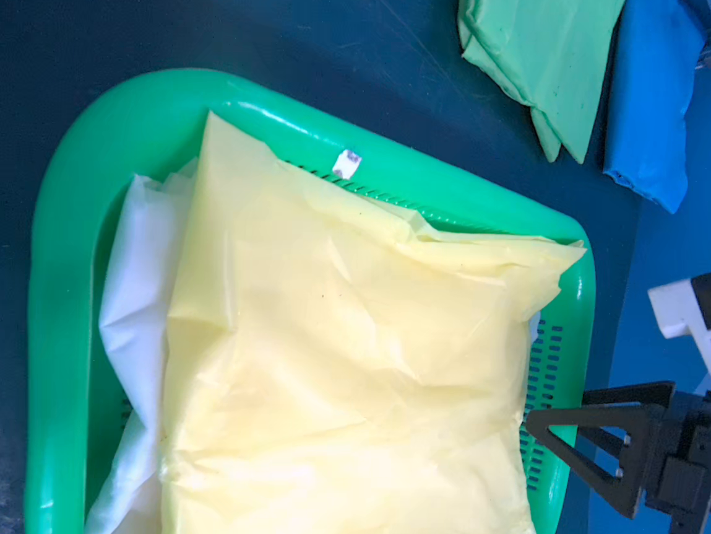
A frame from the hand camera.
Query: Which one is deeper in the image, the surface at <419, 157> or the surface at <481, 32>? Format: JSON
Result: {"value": "surface at <481, 32>"}
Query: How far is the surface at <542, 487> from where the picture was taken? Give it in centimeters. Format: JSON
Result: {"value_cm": 35.7}
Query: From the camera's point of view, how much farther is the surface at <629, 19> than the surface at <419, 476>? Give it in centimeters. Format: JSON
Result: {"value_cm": 27.6}
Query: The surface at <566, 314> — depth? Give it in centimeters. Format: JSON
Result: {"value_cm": 35.9}
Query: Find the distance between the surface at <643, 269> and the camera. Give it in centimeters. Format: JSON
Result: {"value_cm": 70.3}
